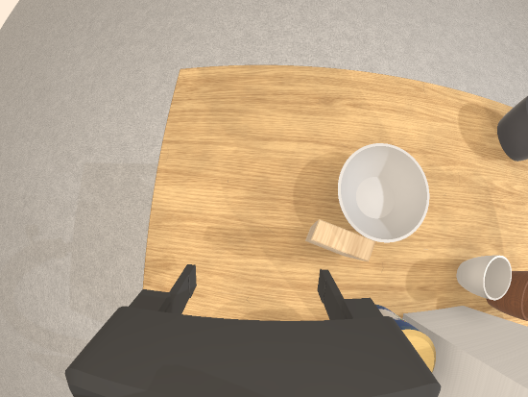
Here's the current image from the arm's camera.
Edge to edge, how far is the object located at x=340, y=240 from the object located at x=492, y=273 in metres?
0.149 meters

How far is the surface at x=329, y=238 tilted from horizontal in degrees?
0 deg

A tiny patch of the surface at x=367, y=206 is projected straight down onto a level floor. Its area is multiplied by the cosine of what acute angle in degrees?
0 deg

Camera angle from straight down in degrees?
12 deg

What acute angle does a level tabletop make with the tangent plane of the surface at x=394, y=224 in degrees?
51 deg

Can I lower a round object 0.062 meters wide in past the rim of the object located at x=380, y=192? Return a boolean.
True

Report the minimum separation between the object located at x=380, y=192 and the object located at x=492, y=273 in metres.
0.089 meters

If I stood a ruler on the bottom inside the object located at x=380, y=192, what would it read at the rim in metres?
0.038 meters

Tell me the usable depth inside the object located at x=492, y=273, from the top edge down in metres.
0.061 meters

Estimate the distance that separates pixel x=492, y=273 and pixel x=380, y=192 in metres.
0.184 meters

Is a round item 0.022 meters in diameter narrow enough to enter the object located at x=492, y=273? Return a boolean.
True

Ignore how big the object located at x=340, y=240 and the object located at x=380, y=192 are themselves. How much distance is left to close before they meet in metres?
0.008 meters

